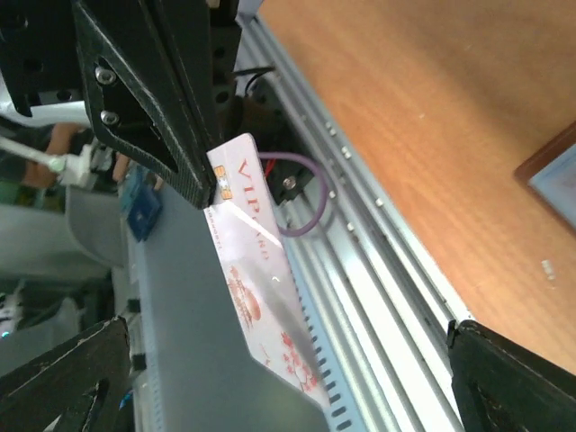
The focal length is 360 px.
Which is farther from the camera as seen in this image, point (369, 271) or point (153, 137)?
point (369, 271)

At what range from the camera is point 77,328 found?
4.317ft

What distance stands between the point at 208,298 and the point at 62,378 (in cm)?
46.6

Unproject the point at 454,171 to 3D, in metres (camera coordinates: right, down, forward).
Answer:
(0.131, -0.033, 0.274)

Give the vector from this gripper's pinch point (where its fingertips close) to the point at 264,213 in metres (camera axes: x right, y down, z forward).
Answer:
(-0.007, -0.034, 0.016)

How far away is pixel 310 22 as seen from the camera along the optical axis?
1.475ft

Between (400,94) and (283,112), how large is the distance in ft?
0.538

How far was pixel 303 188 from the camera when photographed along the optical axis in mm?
401

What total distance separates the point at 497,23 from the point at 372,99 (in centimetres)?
11.7

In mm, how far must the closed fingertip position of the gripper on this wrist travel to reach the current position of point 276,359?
34

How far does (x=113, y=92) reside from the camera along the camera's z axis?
0.458 ft

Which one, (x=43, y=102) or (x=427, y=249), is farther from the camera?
(x=427, y=249)

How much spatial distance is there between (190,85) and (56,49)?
6.3cm

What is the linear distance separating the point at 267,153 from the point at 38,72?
0.293 m

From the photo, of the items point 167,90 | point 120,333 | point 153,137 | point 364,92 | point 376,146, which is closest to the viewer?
point 120,333

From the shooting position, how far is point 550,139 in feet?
0.744

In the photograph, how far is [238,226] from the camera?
121 mm

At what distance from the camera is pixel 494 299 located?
0.237 meters

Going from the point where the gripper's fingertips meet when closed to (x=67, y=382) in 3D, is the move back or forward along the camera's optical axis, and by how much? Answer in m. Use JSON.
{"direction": "back", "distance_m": 0.026}

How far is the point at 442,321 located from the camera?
0.870 feet

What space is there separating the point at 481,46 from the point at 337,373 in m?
0.299

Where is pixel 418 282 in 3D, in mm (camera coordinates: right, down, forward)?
(107, 55, 284)

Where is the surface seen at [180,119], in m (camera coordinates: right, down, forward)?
(-0.036, -0.032, 0.121)

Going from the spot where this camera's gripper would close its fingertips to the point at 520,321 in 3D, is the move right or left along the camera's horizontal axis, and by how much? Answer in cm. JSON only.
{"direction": "right", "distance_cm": 15.0}

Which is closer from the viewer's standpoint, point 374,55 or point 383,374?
point 383,374

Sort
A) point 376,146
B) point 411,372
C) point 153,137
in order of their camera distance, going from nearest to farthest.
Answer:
point 153,137 < point 411,372 < point 376,146

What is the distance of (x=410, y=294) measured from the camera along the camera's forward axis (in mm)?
286
